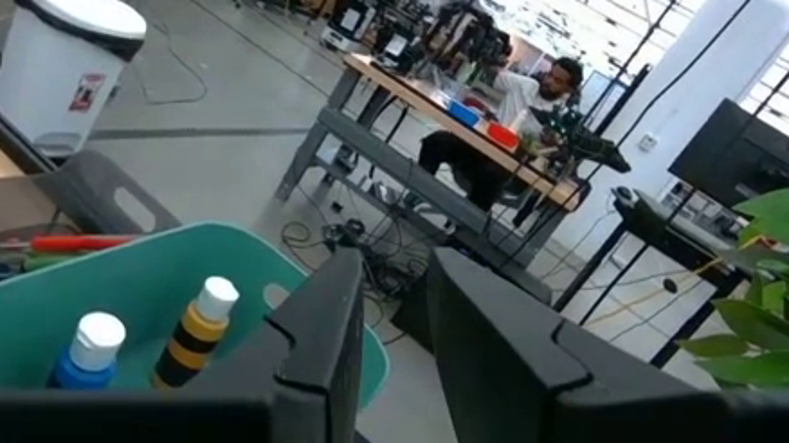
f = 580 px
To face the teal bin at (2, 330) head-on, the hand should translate 0.191 m left and 0.134 m down.
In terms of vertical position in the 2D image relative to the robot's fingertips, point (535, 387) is further down.
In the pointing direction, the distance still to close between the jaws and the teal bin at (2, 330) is 0.165 m.
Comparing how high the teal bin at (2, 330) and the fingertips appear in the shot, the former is lower.
